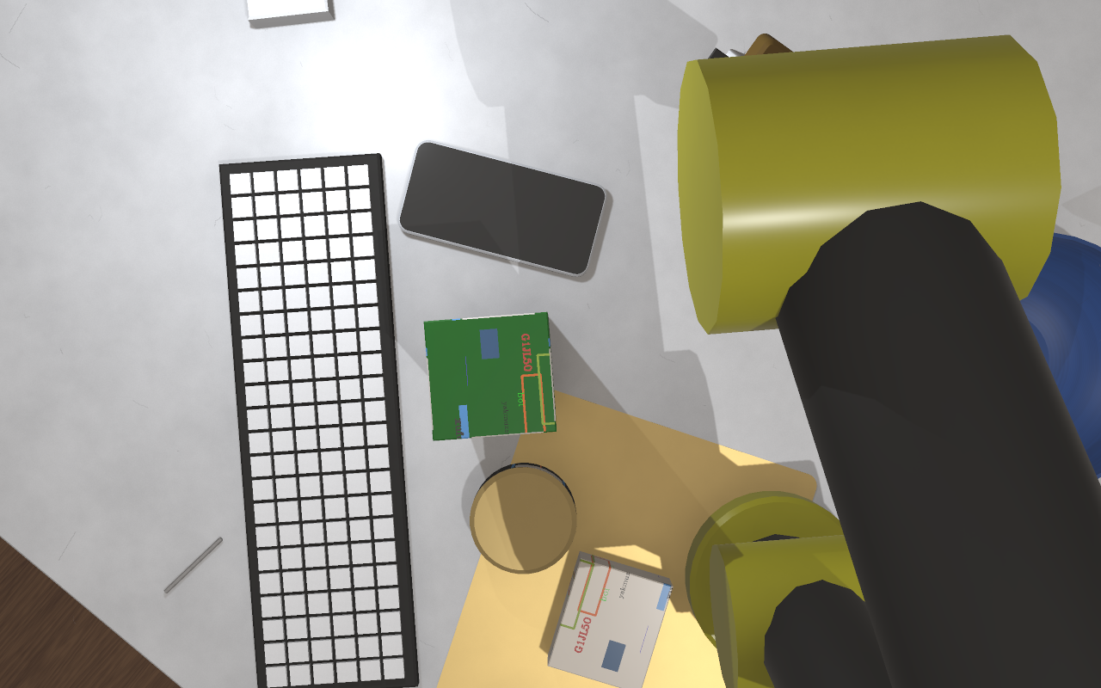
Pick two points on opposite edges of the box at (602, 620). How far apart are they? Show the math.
Physical size ≈ 7.9 cm
Endpoints: (563, 608), (657, 637)
Size in pixels = √((657 - 563)² + (637 - 608)²) = 98 px
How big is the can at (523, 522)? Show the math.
Physical size ≈ 8.7 cm
Endpoints: (523, 463), (523, 574)
Size in pixels = 574 - 463 = 111 px
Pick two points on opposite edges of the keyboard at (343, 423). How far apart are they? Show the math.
Physical size ≈ 13.1 cm
Endpoints: (239, 431), (400, 419)
Size in pixels = √((400 - 239)² + (431 - 419)²) = 161 px
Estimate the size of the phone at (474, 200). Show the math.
Physical size ≈ 15.9 cm
Endpoints: (407, 183), (597, 233)
Size in pixels = √((597 - 407)² + (233 - 183)²) = 196 px
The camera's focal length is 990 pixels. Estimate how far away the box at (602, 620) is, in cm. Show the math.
Depth = focal length × physical size / size in pixels = 990 × 7.9 / 98 = 79.8 cm
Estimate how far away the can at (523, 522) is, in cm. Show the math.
Depth = focal length × physical size / size in pixels = 990 × 8.7 / 111 = 77.6 cm
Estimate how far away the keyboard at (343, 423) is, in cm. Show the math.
Depth = focal length × physical size / size in pixels = 990 × 13.1 / 161 = 80.6 cm
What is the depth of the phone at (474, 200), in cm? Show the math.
Depth = focal length × physical size / size in pixels = 990 × 15.9 / 196 = 80.3 cm
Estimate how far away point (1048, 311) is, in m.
0.81
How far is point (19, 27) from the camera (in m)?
0.81
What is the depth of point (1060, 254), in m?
0.77
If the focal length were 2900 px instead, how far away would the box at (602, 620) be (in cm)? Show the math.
Depth = focal length × physical size / size in pixels = 2900 × 7.9 / 98 = 233.8 cm
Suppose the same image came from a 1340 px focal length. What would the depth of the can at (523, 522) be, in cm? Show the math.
Depth = focal length × physical size / size in pixels = 1340 × 8.7 / 111 = 105.0 cm
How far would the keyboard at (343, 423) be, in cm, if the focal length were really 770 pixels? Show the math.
Depth = focal length × physical size / size in pixels = 770 × 13.1 / 161 = 62.7 cm
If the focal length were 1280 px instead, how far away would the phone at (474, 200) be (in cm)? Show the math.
Depth = focal length × physical size / size in pixels = 1280 × 15.9 / 196 = 103.8 cm
